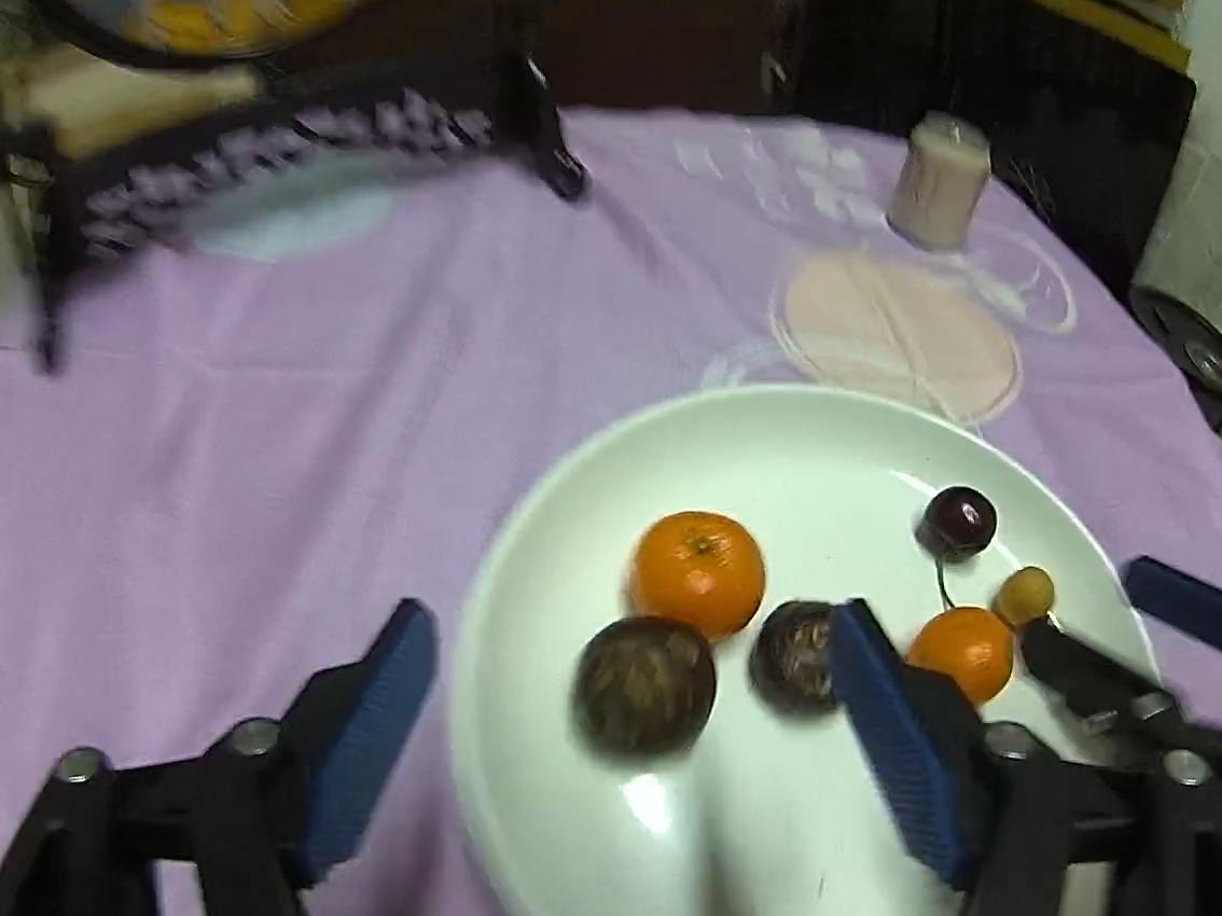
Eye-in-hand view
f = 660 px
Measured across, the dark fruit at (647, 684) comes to 4.3 cm.
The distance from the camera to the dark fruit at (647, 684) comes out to 18.0 cm.
